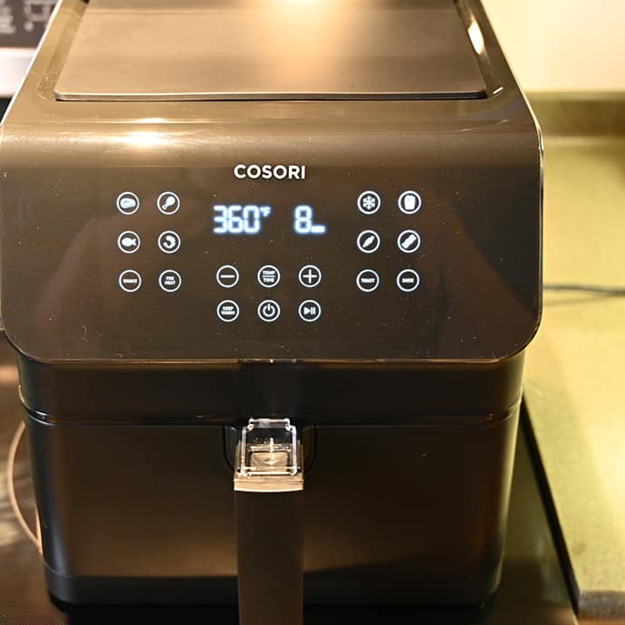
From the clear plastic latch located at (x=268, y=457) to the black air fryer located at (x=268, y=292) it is 8.6 centimetres.
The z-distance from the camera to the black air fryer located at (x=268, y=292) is 78.6 centimetres.
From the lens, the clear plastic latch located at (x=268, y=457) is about 79.7 centimetres away.
